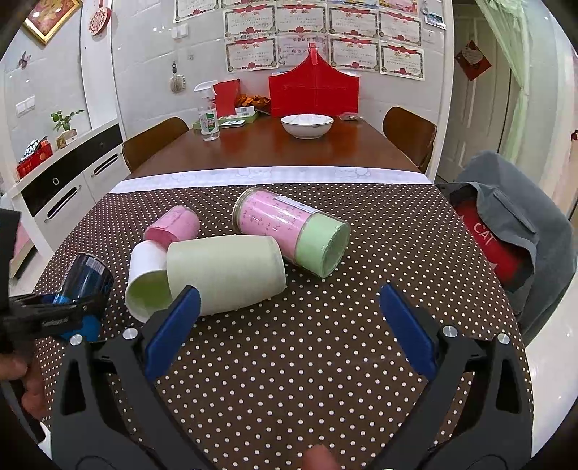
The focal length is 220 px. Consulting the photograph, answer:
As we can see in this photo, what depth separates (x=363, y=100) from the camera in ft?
3.502

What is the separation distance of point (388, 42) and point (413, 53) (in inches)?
6.30

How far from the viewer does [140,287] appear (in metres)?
0.178

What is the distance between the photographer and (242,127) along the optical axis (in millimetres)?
841

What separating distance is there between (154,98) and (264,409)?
155.8 centimetres

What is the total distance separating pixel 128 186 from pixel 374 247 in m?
0.607

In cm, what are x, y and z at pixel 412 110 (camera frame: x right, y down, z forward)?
(72.4, -67.6, 106.3)

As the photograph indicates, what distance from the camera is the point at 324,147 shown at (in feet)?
1.963

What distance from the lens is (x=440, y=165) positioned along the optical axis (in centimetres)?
203.7

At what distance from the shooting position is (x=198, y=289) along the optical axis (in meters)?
0.180

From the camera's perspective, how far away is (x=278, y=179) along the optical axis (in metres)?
0.448

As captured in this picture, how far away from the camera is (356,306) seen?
0.729 feet

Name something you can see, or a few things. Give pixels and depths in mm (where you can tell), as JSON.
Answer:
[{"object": "pink cup", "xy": [173, 225], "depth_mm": 249}, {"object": "grey jacket", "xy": [506, 224]}, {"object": "white bowl", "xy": [307, 124]}, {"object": "pale green cup", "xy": [227, 272], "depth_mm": 189}, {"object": "white cup", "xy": [146, 267], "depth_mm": 183}, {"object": "clear pink-and-green canister", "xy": [289, 231]}]

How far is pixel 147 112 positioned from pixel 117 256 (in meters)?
1.305

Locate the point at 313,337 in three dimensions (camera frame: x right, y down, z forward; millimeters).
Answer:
(22, 112, 198)

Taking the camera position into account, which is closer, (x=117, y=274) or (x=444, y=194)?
(x=117, y=274)

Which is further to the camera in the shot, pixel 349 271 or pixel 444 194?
pixel 444 194

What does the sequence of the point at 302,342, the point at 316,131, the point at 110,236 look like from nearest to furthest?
the point at 302,342
the point at 110,236
the point at 316,131
